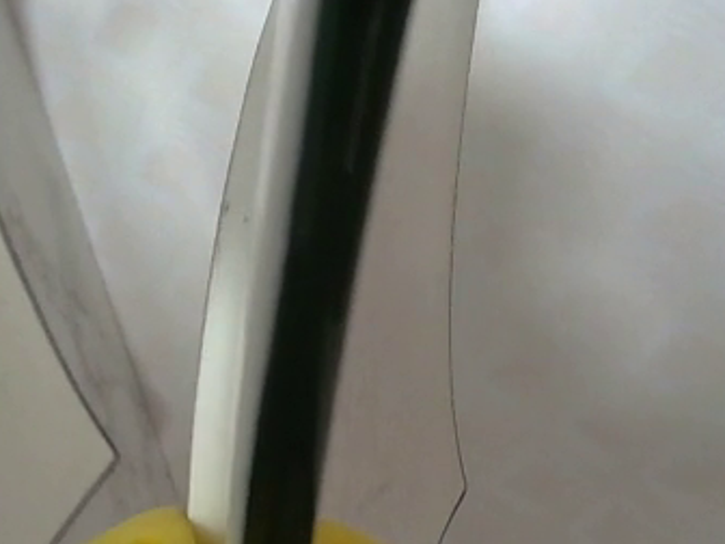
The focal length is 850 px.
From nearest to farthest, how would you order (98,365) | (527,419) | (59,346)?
(59,346) < (98,365) < (527,419)

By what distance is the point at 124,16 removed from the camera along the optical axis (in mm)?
358

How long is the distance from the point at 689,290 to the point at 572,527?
0.449 ft

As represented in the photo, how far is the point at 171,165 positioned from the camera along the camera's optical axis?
15.06 inches

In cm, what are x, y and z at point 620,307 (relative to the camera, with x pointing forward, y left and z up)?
(38.8, -11.1, -1.6)

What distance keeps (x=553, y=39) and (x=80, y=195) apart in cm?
22.0

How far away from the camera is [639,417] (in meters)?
0.409

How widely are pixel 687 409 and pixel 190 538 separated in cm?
36.2

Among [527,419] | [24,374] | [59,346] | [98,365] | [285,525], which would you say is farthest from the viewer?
[527,419]

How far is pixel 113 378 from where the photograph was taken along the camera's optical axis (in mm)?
403

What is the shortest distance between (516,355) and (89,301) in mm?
202

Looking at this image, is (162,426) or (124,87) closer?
(124,87)

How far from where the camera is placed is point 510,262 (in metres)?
0.385

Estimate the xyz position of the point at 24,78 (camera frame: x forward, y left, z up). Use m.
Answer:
(0.362, 0.150, 0.086)

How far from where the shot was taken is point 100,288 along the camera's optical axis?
40.3 cm

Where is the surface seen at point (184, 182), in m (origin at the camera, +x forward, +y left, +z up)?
(0.385, 0.082, 0.041)

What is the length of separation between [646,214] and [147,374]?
0.811 feet

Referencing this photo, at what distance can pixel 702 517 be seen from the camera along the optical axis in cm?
42.7

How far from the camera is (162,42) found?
14.20 inches

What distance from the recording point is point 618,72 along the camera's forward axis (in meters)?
0.350

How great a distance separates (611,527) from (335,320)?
43.2 centimetres

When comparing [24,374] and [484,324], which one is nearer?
[24,374]

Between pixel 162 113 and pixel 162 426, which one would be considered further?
pixel 162 426
